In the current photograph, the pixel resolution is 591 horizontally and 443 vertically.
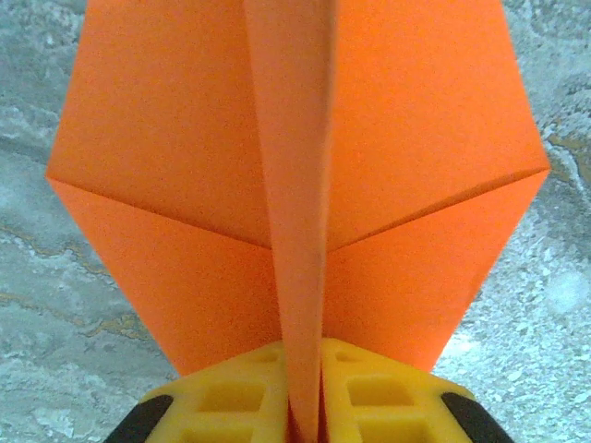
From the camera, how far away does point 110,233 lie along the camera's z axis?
77 mm

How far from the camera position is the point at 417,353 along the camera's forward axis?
8.9cm

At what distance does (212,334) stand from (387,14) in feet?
0.256

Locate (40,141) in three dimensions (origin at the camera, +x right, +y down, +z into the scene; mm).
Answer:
(-56, -17, 77)

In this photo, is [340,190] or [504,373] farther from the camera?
[504,373]

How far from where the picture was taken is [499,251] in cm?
8.4

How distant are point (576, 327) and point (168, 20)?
0.407 ft

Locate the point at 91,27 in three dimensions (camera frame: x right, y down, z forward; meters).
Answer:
(-0.041, -0.038, 0.070)

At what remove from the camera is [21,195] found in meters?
0.079

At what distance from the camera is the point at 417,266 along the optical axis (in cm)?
8.3

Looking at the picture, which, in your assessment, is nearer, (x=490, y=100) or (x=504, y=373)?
(x=490, y=100)

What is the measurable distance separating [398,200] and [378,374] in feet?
0.118

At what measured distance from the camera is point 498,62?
7.3 centimetres

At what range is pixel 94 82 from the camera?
0.072 m

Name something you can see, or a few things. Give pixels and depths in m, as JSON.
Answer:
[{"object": "paper plane", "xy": [176, 166], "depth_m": 0.075}]

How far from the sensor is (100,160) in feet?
0.243
